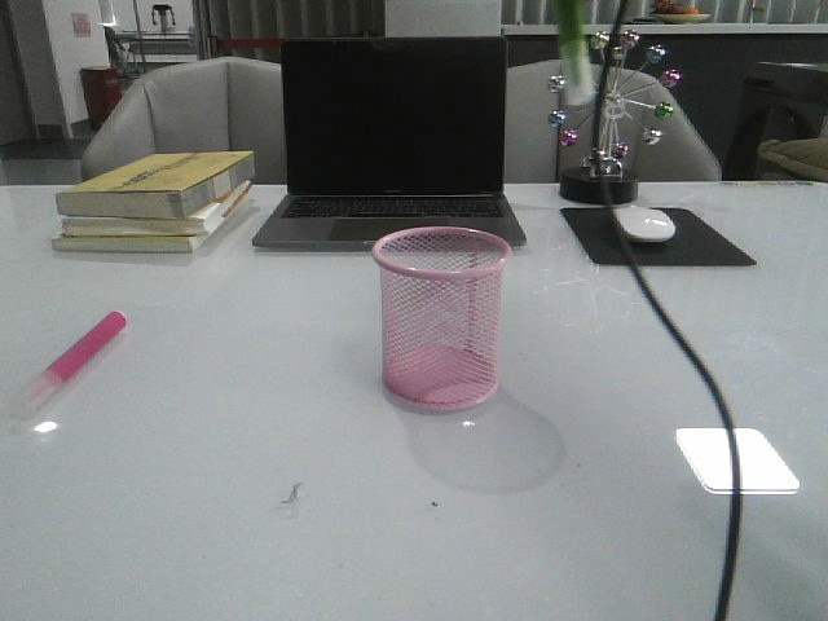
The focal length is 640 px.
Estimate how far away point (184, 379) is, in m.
0.453
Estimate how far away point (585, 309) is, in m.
0.553
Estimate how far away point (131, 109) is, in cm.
117.2
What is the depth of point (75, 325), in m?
0.530
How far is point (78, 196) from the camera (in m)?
0.694
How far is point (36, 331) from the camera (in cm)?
52.0
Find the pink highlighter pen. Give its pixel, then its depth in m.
(82, 351), 0.462 m
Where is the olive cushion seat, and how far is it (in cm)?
(795, 159), 158.3 cm
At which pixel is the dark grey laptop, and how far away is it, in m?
(381, 135), 0.871 m
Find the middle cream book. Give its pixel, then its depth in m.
(201, 220), 0.697 m
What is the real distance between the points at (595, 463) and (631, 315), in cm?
21.4
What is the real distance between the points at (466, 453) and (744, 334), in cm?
27.6
